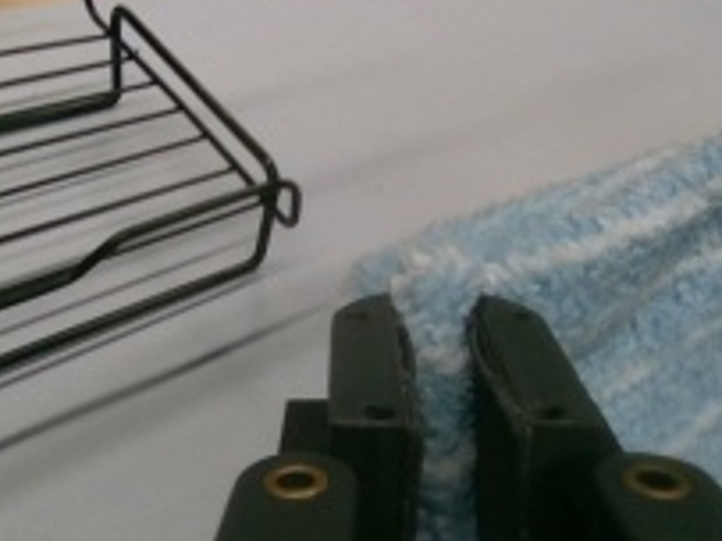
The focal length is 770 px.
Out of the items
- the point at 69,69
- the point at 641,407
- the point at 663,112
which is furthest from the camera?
the point at 663,112

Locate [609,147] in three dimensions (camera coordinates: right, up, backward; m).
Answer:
(0.120, 0.059, -0.378)

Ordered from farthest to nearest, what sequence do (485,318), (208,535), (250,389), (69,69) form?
1. (69,69)
2. (250,389)
3. (208,535)
4. (485,318)

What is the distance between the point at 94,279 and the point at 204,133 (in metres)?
0.08

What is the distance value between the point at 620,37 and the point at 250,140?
0.30 metres

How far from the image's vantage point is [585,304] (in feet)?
0.39

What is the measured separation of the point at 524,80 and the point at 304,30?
11.6 cm

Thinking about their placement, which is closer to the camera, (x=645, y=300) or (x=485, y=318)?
(x=485, y=318)

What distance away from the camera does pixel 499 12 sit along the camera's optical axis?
1.498 feet

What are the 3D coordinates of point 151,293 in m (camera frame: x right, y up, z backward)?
(-0.069, -0.008, -0.254)

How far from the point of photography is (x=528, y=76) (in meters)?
0.41

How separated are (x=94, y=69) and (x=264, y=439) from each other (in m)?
0.20

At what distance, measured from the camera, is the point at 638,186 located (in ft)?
0.44

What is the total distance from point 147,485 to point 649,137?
0.30 m

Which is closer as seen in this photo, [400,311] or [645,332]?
[400,311]

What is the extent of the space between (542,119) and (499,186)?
0.220 ft

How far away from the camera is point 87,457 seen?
20.8cm

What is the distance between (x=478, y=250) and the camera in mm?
111

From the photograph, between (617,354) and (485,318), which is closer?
(485,318)

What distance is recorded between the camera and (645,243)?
0.13m

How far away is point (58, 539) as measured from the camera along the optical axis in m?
0.19

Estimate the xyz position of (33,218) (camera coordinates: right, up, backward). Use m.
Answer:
(-0.113, 0.018, -0.266)

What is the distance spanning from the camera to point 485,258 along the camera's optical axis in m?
0.11
